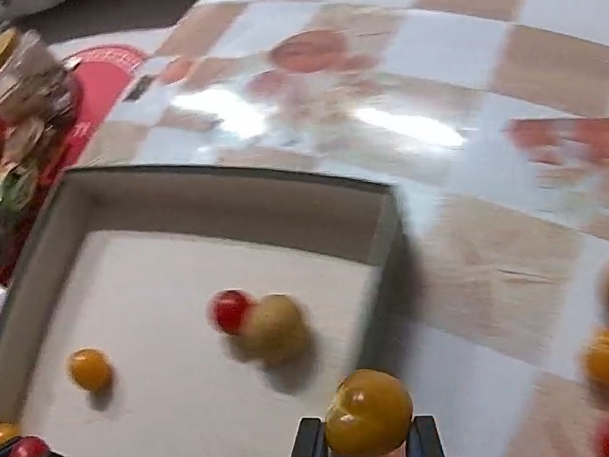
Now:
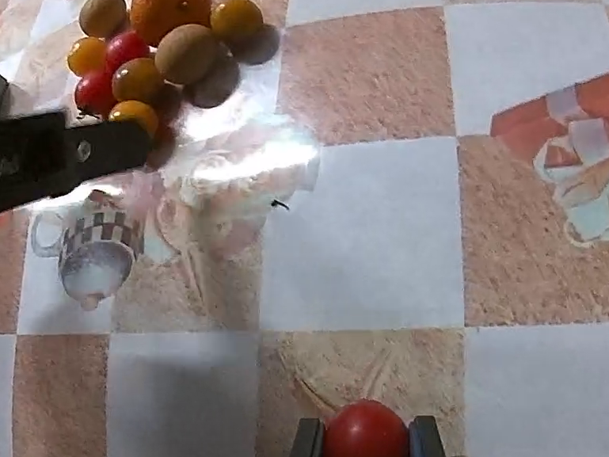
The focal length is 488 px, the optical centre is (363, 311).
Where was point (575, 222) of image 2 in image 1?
out of view
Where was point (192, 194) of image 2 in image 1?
out of view
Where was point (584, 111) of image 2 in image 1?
out of view
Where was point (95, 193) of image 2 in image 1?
out of view
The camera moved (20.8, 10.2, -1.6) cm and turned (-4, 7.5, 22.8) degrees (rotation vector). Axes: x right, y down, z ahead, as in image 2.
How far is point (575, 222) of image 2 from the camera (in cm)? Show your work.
Same point in image 1: out of view, so can't triangulate
Depth by eye ≈ 14.1 cm
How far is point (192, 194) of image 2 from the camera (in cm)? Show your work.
Same point in image 1: out of view, so can't triangulate
Depth by eye ≈ 17.4 cm
